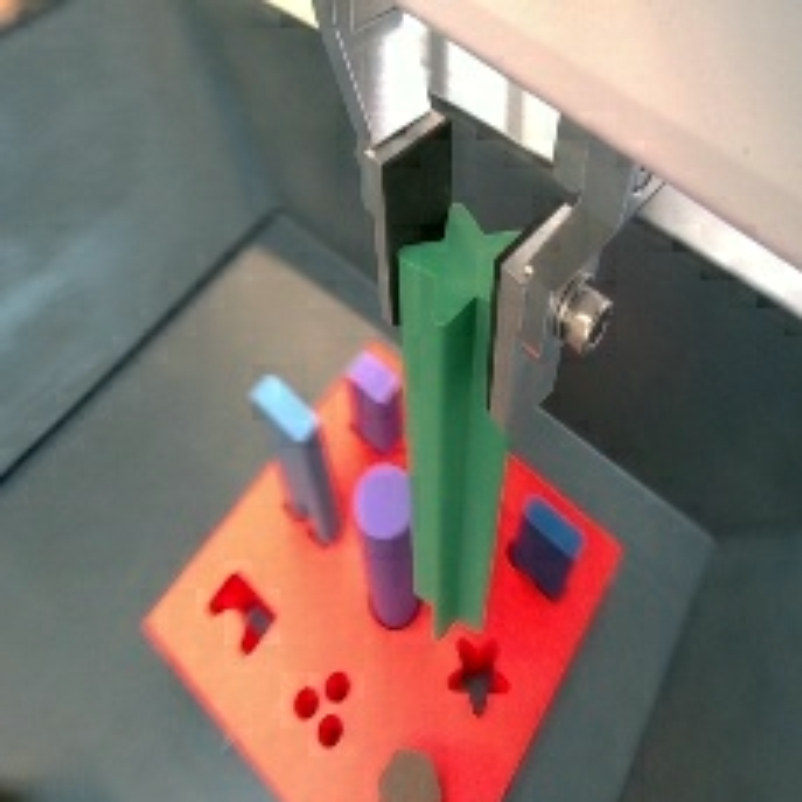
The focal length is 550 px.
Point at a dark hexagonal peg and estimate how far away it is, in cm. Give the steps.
Position in the image: (408, 782)
Edge pixels: (379, 798), (439, 798)
Apparent size = 439 − 379 = 60 px
True size ≈ 3.0 cm
Distance = focal length × true size / apparent size = 550 × 3.0 / 60 = 27.5 cm
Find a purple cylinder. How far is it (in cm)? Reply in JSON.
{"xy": [379, 502], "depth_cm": 28.0}
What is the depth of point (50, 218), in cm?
47.0
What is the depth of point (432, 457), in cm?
16.6
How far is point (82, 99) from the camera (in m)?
0.484
